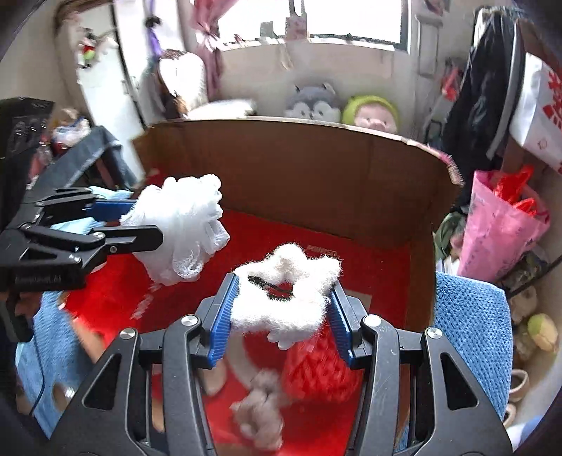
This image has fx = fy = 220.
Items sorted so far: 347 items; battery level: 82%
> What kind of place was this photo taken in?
A cluttered room with a window
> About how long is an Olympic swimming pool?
50 metres
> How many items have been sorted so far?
347 items
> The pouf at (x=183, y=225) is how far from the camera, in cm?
Depth: 13.7 cm.
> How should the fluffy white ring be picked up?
Grip it gently from both sides so that its soft material isn't pulled out of shape.
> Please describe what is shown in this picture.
A gripper holds a fluffy white ring over an open cardboard box with a red lining, while another gripper at the left is by a white mesh puff.
